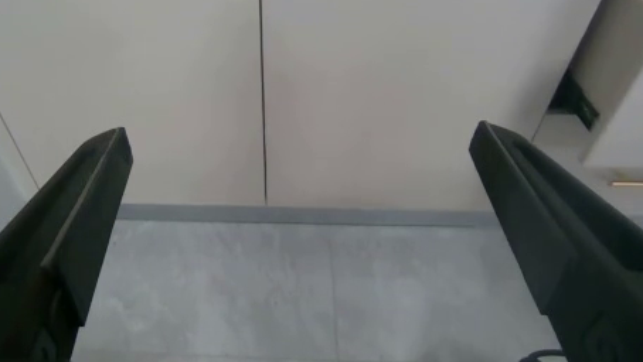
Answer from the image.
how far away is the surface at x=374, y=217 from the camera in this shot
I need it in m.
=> Looks like 0.964 m.
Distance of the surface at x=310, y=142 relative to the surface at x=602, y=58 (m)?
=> Just about 0.404 m.
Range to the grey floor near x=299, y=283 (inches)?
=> It's roughly 35.0 in from the lens.
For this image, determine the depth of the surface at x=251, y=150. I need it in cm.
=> Roughly 74.7 cm from the viewpoint.
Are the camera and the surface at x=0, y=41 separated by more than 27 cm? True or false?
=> true
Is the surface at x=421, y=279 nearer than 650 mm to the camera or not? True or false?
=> false
